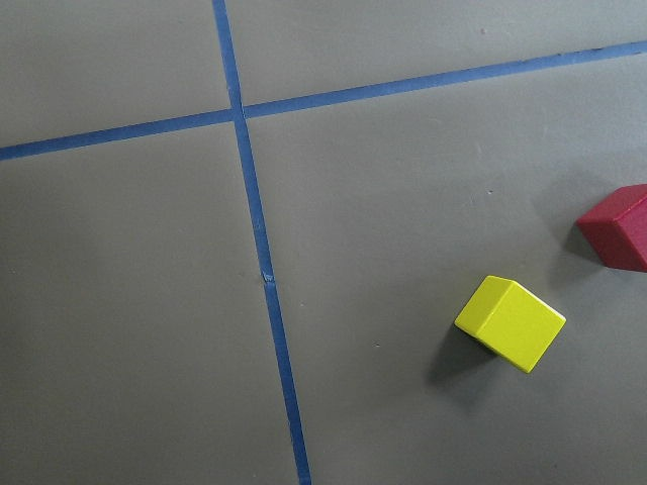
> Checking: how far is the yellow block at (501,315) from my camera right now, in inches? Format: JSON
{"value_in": 13.2}
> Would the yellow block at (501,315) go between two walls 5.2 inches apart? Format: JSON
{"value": true}
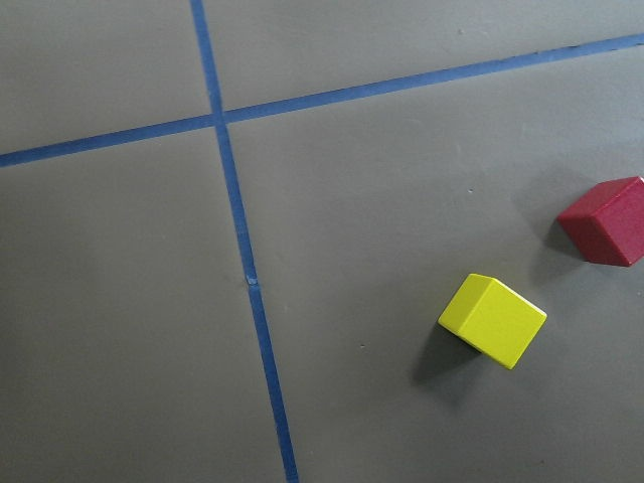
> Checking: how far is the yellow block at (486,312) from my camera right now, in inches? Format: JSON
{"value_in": 12.4}
